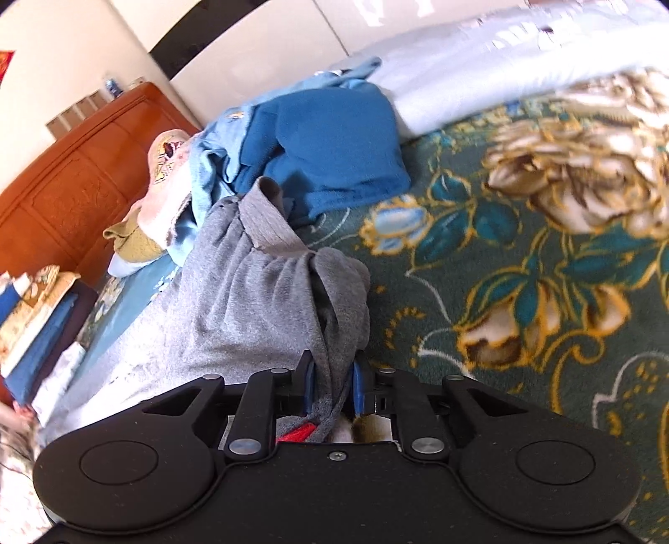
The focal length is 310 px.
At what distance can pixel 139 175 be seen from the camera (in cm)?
119.9

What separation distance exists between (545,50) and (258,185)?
414 millimetres

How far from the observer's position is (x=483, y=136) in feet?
0.951

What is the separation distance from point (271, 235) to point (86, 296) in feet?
2.984

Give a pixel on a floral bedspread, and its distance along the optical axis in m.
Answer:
[523, 251], 0.177 m

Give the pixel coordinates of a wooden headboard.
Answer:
[75, 184]

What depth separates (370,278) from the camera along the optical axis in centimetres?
23.7

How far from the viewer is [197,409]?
2.62 inches

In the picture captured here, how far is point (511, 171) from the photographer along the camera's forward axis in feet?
0.752

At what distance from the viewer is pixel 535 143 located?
0.777 feet

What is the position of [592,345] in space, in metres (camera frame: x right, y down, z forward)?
(0.127, 0.033, 0.116)

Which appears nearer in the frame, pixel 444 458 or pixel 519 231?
pixel 444 458

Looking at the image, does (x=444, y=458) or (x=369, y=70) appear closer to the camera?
(x=444, y=458)

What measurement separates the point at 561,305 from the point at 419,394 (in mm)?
119

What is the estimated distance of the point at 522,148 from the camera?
24.2cm

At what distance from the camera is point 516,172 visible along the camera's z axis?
0.226 meters

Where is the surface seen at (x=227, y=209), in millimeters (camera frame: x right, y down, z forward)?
(-131, -81, 340)

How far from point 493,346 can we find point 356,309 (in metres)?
0.077

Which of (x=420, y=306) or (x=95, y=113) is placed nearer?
(x=420, y=306)

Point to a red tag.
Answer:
(297, 433)
